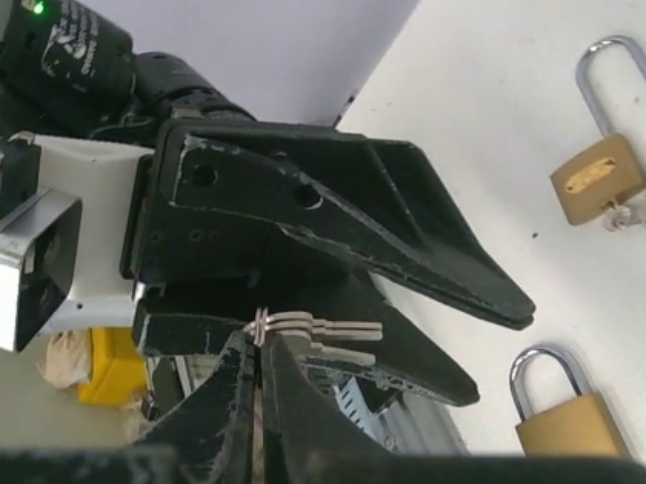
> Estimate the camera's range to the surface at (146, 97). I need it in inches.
10.1 in
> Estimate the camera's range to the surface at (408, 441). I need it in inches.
22.1 in
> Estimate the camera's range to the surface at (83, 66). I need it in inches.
9.0 in
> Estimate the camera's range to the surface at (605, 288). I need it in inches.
17.4 in
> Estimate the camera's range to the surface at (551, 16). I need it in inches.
20.9 in
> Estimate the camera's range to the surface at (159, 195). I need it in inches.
7.5 in
